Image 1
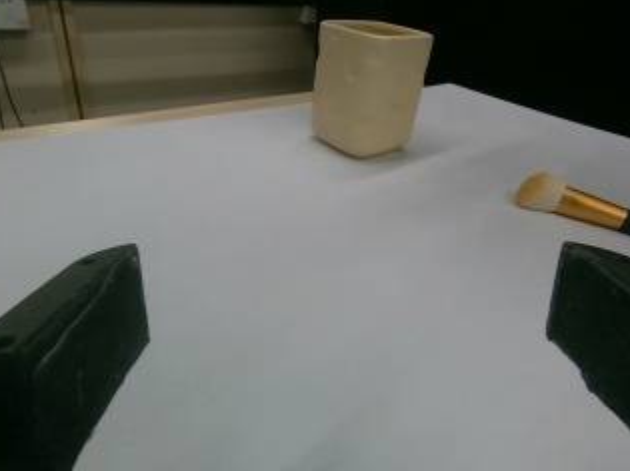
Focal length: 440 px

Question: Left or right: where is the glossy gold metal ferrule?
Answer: right

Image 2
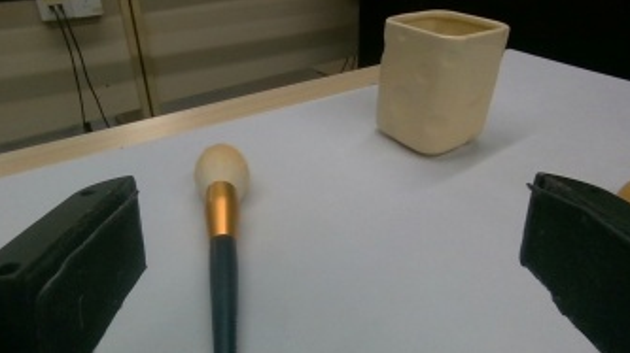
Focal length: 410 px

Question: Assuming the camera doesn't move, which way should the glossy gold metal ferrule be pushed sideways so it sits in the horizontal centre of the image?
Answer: right

